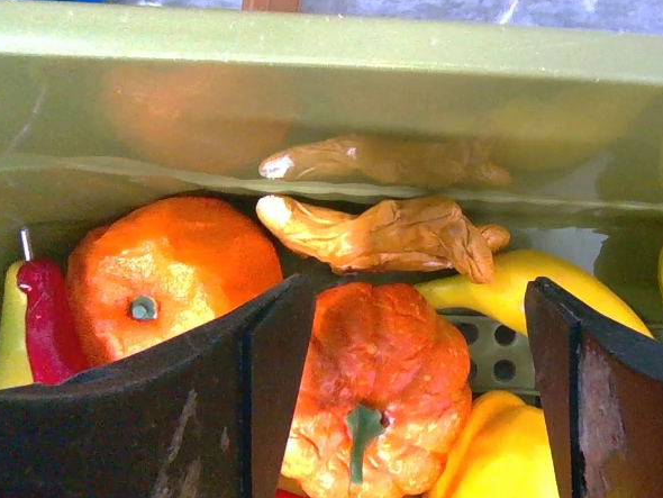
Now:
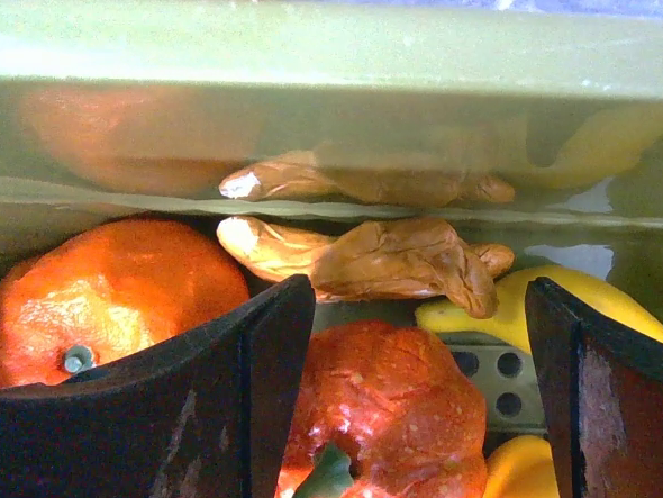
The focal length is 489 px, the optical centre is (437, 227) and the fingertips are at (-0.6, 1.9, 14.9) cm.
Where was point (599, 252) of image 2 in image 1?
[585, 236]
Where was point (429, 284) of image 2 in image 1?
[436, 256]
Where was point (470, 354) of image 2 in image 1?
[471, 325]
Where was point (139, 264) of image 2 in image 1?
[194, 231]
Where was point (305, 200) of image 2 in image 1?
[331, 181]
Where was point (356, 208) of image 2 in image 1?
[375, 188]
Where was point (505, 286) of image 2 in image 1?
[500, 260]
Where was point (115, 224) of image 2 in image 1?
[173, 199]
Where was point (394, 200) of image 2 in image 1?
[408, 181]
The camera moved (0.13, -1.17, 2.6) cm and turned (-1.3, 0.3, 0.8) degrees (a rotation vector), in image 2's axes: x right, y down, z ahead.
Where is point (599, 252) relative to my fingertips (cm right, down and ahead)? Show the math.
In image 1: (585, 236)
Lens distortion: small
Corrected for the turn = (585, 236) rotated by (1.3, -0.3, -0.8) degrees = (582, 223)
Shift in y = 223 - 252 = -29 px
Pixels from centre = 223 - 227 = -4 px
Depth = (focal length * move down - pixels from centre * move ahead) / shift = (489 * (-1.17) - (-4) * 2.6) / (-29) = (-572.13 - (-10.4)) / (-29) = -561.73 / (-29) = 19.4 cm
Right of the camera = (x - centre x) * depth / focal length = (599 - 437) * 19.4 / 489 = 6.4 cm
Down from the camera = (y - centre y) * depth / focal length = (252 - 227) * 19.4 / 489 = 1.0 cm
Offset = (right, down, depth) - fingertips = (6.4, 1.0, 19.4) - (-0.6, 1.9, 14.9) = (7.0, -0.9, 4.5) cm
Would the fingertips close on that exact spot? no
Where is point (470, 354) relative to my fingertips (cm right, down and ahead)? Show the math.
In image 1: (471, 325)
Lens distortion: small
Corrected for the turn = (471, 325) rotated by (1.3, -0.3, -0.8) degrees = (470, 313)
Shift in y = 313 - 354 = -41 px
Pixels from centre = 313 - 227 = 86 px
Depth = (focal length * move down - pixels from centre * move ahead) / shift = (489 * (-1.17) - 86 * 2.6) / (-41) = (-572.13 - 223.6) / (-41) = -795.73 / (-41) = 19.4 cm
Right of the camera = (x - centre x) * depth / focal length = (470 - 437) * 19.4 / 489 = 1.3 cm
Down from the camera = (y - centre y) * depth / focal length = (354 - 227) * 19.4 / 489 = 5.0 cm
Offset = (right, down, depth) - fingertips = (1.3, 5.0, 19.4) - (-0.6, 1.9, 14.9) = (1.9, 3.1, 4.5) cm
Would the fingertips close on that exact spot? no
